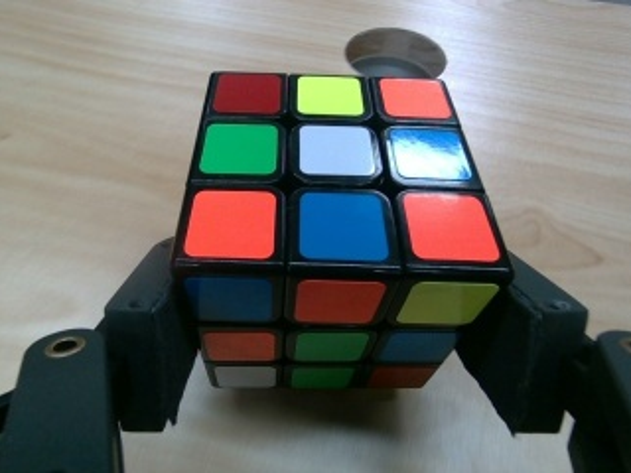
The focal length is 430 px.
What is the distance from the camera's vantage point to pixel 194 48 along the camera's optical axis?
211mm

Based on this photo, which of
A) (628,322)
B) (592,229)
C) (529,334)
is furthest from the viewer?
(592,229)

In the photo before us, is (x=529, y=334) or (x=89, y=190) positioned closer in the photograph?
(x=529, y=334)

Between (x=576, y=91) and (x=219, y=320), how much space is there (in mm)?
210

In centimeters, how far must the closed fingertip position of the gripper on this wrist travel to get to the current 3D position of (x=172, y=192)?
7.6

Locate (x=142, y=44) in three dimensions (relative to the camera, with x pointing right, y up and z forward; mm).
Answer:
(-88, 98, 211)

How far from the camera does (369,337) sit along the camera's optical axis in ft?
0.263

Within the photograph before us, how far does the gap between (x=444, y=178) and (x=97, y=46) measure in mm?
206

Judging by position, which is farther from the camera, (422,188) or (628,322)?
(628,322)

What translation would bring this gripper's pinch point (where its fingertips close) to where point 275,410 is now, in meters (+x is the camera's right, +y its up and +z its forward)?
(-0.013, -0.040, 0.005)

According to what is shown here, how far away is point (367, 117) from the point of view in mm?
83

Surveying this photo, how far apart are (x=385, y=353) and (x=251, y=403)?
5.1 cm

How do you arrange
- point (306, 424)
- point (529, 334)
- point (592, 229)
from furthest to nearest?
1. point (592, 229)
2. point (306, 424)
3. point (529, 334)

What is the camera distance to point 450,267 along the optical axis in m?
0.066

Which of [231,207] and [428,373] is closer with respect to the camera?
[231,207]

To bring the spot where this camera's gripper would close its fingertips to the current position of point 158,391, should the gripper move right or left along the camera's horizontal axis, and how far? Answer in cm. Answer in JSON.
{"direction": "left", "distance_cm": 2.6}

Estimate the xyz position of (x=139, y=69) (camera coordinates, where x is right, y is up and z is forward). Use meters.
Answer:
(-0.085, 0.080, 0.199)

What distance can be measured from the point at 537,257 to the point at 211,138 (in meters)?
0.124

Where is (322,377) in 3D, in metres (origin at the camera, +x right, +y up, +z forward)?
(0.001, -0.031, 0.094)

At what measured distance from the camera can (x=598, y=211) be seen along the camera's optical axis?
0.165 meters

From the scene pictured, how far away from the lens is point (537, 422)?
0.071 meters

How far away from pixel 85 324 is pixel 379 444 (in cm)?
9.3

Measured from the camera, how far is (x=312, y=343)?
81mm

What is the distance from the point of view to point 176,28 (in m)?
0.220

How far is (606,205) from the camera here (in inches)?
6.59

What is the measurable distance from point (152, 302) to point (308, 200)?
1.15 inches

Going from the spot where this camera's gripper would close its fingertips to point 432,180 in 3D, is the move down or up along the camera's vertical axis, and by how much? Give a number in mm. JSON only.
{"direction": "up", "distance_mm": 18}
